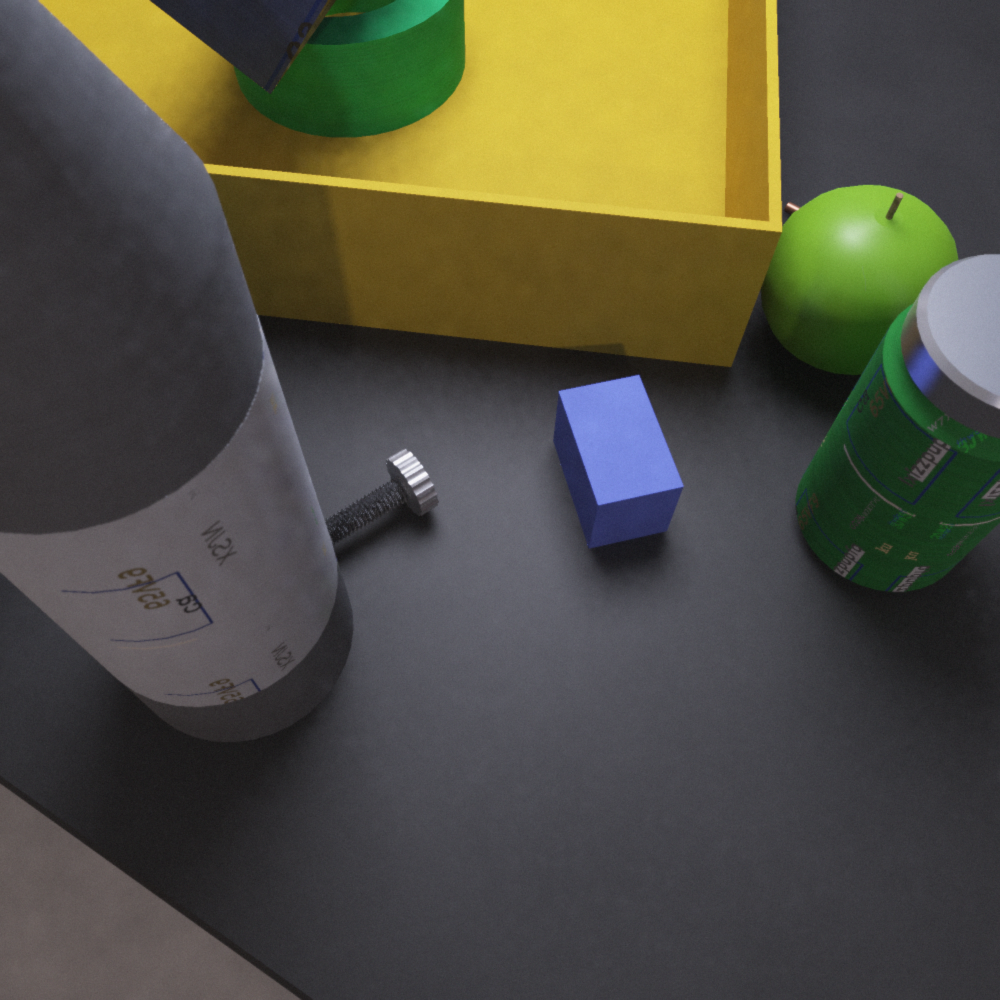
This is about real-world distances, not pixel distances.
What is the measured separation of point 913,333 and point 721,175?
0.21m

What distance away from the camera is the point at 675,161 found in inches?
17.11

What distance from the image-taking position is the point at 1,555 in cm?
18.5

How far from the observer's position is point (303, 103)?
0.42 meters

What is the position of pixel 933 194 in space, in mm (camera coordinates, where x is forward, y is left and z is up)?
(430, -200, 141)

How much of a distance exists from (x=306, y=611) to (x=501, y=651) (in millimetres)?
84

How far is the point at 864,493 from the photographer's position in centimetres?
29.3

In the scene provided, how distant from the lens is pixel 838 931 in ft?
0.92

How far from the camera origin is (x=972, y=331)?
0.25m

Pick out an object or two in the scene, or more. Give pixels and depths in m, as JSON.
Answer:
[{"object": "block", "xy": [615, 461], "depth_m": 0.320}]

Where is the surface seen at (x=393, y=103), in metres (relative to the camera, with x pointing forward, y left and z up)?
(0.430, 0.049, 0.183)

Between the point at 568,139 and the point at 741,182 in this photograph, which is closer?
the point at 741,182

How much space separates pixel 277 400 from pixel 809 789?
210 mm

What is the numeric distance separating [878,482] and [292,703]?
19.4 cm

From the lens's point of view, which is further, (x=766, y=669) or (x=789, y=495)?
(x=789, y=495)

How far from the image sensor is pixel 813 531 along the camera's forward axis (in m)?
0.33

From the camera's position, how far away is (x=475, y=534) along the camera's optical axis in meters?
0.34

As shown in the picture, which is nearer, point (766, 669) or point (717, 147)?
point (766, 669)
